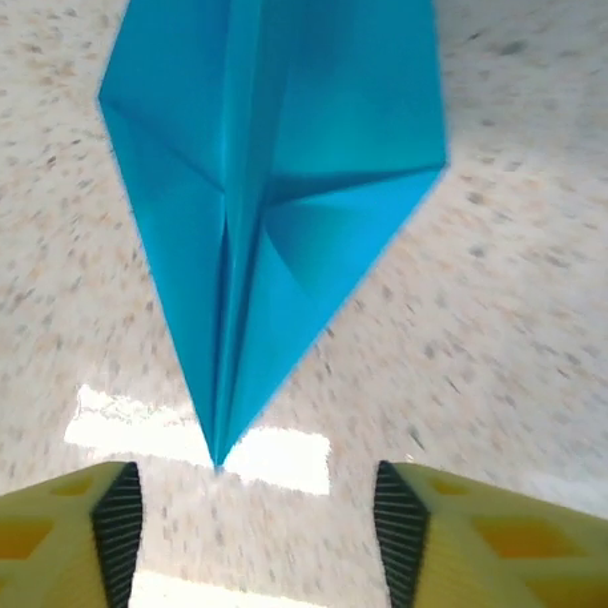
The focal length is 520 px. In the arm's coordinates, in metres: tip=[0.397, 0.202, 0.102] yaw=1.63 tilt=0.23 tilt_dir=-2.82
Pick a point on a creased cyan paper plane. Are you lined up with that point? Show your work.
Creased cyan paper plane: at (270, 96)
Going straight down, the gripper lands at: (272, 339)
Error right in the image ≈ 0.000 m
Error up in the image ≈ 0.076 m
Image right, in the arm's axes = (cos(yaw), sin(yaw)) = (cos(1.63), sin(1.63)) = (-0.059, 0.998)
Image up, in the arm's axes = (-sin(yaw), cos(yaw)) = (-0.998, -0.059)
Move = error right · image right + error up · image up = 0.000 · (-0.059, 0.998) + 0.076 · (-0.998, -0.059) = (-0.076, -0.004) m
Target = tip + move = (0.397, 0.202) + (-0.076, -0.004) = (0.321, 0.198) m
Distance to move = √((-0.076)² + (-0.004)²) = 0.076 m
Lined up (within 0.02 m)? 0.076 ≥ 0.02, so no
